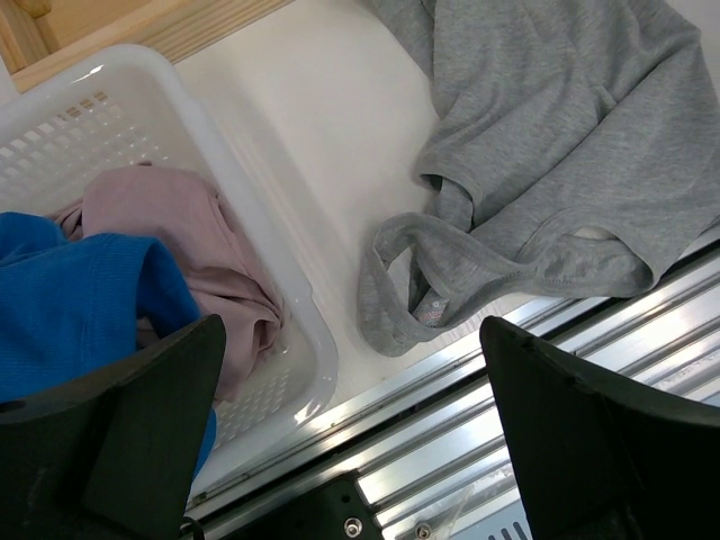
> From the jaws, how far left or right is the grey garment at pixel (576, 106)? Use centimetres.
right 16.7 centimetres
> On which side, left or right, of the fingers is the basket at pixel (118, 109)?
left
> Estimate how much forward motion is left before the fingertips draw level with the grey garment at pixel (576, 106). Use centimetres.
about 23.6 centimetres
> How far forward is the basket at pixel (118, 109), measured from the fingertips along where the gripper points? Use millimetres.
about 200 millimetres
